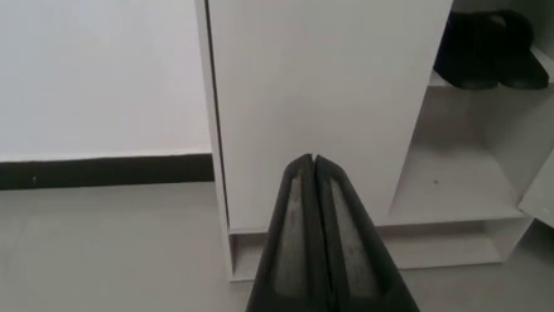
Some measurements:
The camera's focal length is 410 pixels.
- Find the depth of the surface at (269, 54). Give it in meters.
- 0.46 meters, roughly.
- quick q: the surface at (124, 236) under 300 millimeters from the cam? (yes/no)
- No
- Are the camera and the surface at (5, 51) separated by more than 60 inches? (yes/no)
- No
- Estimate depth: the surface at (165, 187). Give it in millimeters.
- The depth is 938 millimeters.
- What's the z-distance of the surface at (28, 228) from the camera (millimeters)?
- Somewhere near 852 millimeters.
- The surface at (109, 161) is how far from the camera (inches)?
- About 36 inches from the camera.
